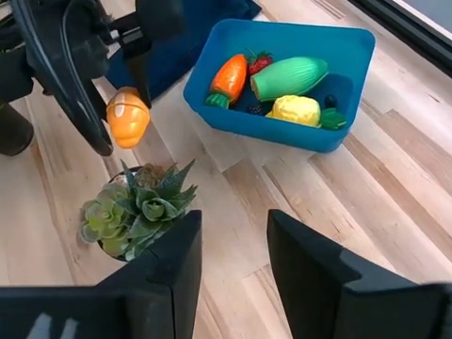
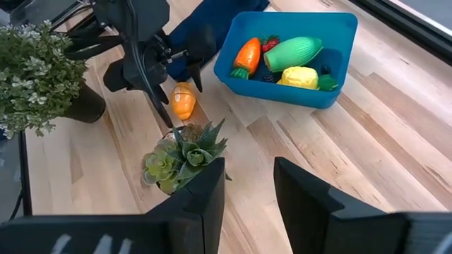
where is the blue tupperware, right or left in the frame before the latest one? right
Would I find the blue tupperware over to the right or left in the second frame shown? right
